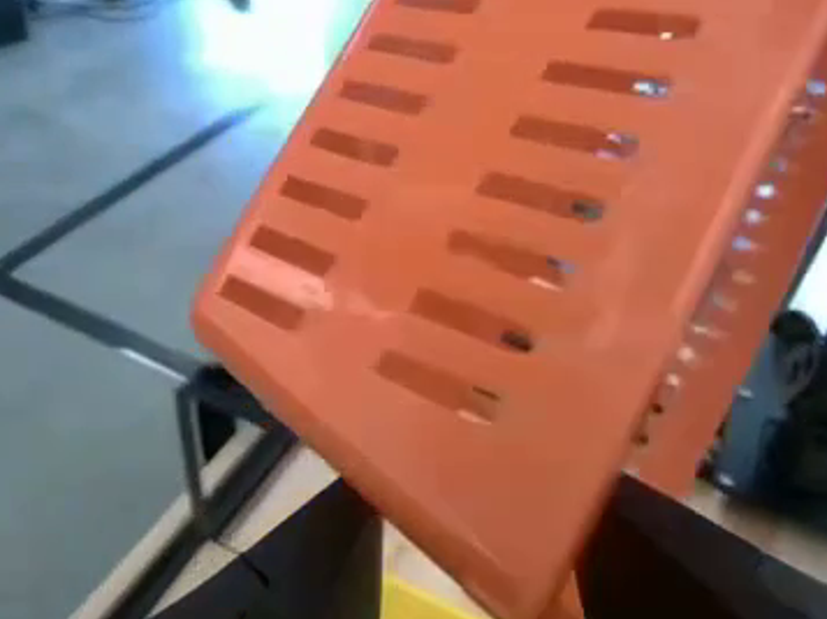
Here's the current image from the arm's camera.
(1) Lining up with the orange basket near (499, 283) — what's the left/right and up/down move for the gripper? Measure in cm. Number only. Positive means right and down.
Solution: [0.2, -3.2]
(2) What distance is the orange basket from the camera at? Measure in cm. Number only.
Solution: 9.5
